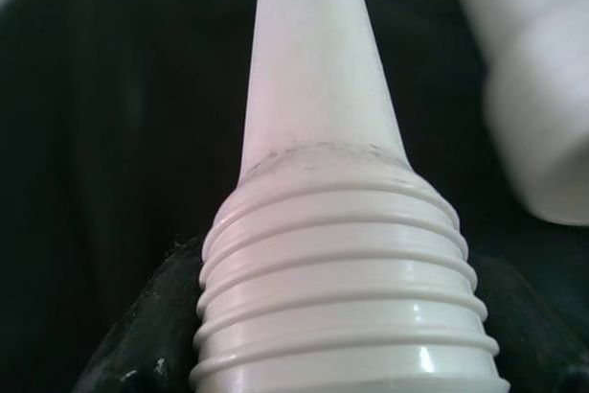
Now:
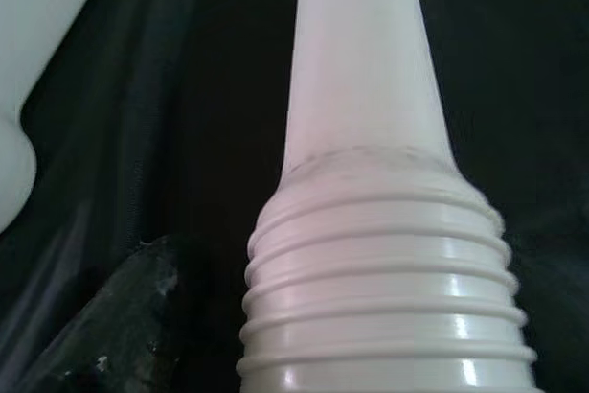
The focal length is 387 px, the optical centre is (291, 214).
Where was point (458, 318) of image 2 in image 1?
moved
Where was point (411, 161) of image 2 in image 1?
moved
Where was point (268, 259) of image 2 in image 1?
moved
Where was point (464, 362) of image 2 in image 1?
moved
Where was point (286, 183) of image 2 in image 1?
moved
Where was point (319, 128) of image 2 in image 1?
moved
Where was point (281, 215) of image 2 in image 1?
moved
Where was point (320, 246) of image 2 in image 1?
moved
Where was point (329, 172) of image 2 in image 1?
moved
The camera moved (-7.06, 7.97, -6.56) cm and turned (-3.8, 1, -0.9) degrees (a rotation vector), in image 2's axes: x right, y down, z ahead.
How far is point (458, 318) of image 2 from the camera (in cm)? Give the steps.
In image 1: it moved, so can't triangulate
Depth by eye ≈ 5.6 cm
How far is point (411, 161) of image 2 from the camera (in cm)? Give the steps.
In image 1: it moved, so can't triangulate
Depth by eye ≈ 6.6 cm
